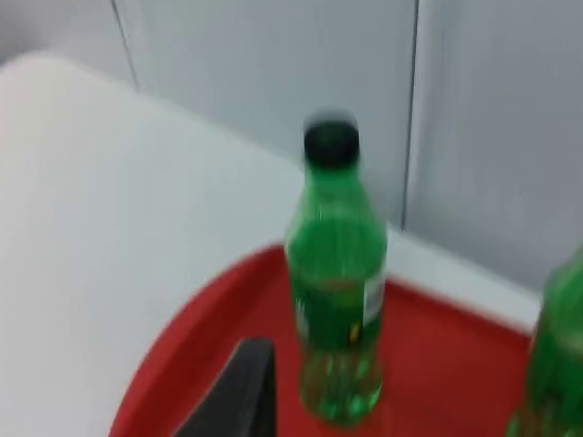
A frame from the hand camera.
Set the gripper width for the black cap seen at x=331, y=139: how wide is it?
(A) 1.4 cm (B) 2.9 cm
B
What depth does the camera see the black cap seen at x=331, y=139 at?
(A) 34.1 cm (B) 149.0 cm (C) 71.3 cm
A
